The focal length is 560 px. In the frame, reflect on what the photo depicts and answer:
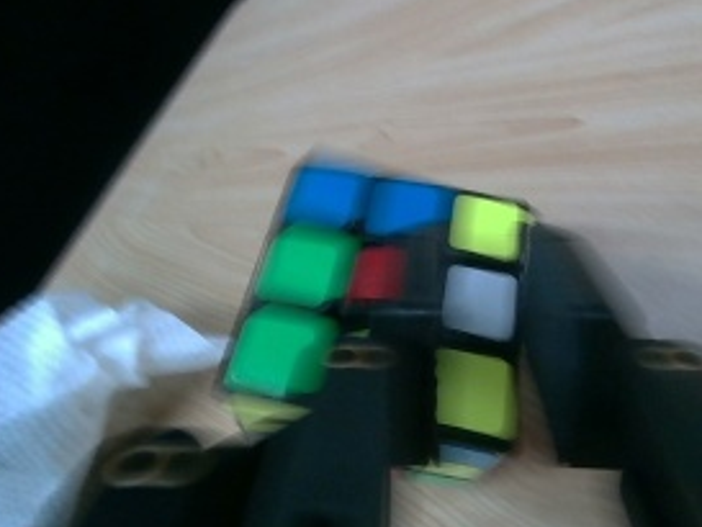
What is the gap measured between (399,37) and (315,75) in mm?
68

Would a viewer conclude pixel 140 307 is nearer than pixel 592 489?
No

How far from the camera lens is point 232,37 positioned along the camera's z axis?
0.504 meters

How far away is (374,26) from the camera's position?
12.84 inches

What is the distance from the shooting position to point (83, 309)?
0.715ft

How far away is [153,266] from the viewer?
355 mm

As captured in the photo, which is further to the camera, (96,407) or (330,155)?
(330,155)

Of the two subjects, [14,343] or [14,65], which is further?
[14,65]

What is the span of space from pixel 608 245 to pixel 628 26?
9.2cm

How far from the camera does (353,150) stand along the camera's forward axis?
269mm

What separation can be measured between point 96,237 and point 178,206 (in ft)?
0.375

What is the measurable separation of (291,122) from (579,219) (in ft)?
0.691

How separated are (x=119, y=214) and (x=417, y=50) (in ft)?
0.911

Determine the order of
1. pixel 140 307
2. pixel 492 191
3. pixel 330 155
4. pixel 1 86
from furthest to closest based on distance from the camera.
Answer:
pixel 1 86 > pixel 330 155 > pixel 140 307 > pixel 492 191

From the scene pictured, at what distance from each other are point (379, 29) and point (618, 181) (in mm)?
203

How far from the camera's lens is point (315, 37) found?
377 mm

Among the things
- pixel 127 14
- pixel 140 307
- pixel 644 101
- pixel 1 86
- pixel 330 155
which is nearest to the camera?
pixel 644 101

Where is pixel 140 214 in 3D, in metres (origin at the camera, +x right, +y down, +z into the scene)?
(-0.147, -0.035, 0.419)

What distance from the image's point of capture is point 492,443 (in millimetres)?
92

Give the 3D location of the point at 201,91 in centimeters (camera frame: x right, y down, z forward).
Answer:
(-12.1, -14.2, 47.6)

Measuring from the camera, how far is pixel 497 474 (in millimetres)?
143

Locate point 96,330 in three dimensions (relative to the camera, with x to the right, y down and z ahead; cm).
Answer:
(-8.9, 2.3, 21.2)

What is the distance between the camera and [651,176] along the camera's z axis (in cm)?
15.3
